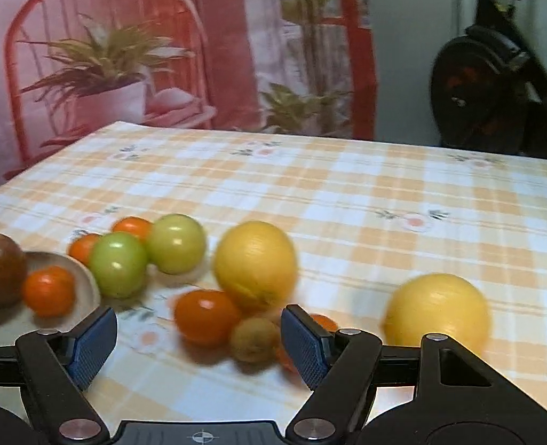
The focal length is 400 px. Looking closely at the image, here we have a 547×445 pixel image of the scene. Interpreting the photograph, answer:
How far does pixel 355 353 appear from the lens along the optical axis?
0.292ft

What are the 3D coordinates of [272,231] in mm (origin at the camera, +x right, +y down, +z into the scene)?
(-1, 6, 255)

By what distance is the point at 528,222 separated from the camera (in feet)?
1.043

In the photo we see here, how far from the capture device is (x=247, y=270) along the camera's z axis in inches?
9.23

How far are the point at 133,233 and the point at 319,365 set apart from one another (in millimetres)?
236

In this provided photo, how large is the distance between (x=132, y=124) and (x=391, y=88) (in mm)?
1123

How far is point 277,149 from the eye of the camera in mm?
503

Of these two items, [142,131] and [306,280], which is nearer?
[306,280]

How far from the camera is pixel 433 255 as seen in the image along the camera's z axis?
29.6 centimetres

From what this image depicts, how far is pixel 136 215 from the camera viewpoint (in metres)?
0.387

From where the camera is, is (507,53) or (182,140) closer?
(182,140)

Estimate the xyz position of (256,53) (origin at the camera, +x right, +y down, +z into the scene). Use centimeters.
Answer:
(-2.8, -38.1, 84.6)

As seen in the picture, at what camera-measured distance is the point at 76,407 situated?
5.8 cm

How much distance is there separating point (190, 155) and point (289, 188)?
169 mm

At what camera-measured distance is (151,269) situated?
308 mm

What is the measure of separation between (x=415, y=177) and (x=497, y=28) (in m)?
1.023

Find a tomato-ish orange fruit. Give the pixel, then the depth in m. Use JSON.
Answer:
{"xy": [208, 317], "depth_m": 0.224}

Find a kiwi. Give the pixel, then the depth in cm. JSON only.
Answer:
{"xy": [254, 340], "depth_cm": 21.6}

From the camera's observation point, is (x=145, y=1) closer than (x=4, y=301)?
No
